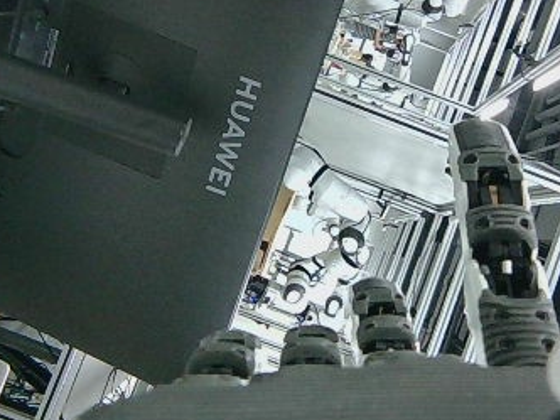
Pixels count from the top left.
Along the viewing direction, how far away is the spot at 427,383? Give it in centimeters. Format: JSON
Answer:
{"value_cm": 10.2}
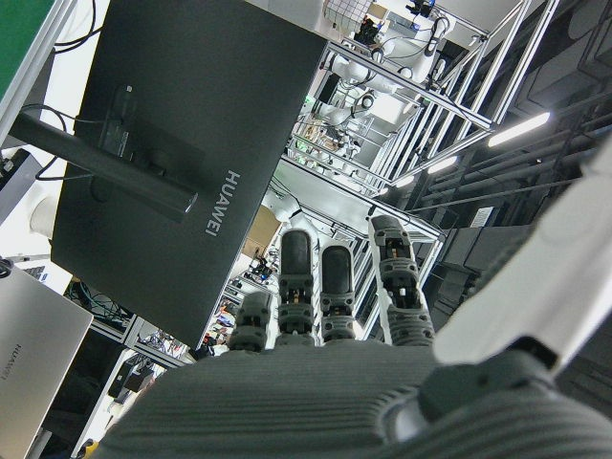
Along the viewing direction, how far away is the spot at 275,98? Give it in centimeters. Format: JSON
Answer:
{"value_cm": 59.3}
